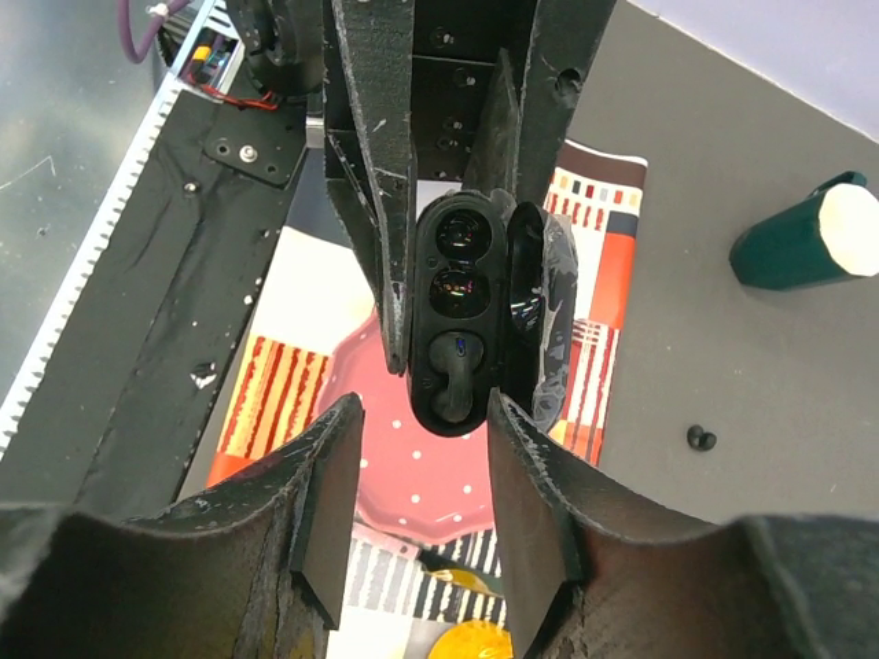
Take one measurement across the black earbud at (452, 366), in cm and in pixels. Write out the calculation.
Real size ≈ 2.5 cm
Edge pixels: (442, 418), (460, 332)
Size in the image = √((460 - 442)² + (418 - 332)²) = 88 px
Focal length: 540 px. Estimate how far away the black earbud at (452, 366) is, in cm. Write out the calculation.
Depth = focal length · real size / size in the image = 540 · 2.5 / 88 = 15.3 cm
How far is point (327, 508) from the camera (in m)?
0.096
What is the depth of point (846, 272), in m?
0.459
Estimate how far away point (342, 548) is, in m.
0.115
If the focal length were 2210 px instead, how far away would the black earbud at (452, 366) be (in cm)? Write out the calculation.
Depth = focal length · real size / size in the image = 2210 · 2.5 / 88 = 62.8 cm
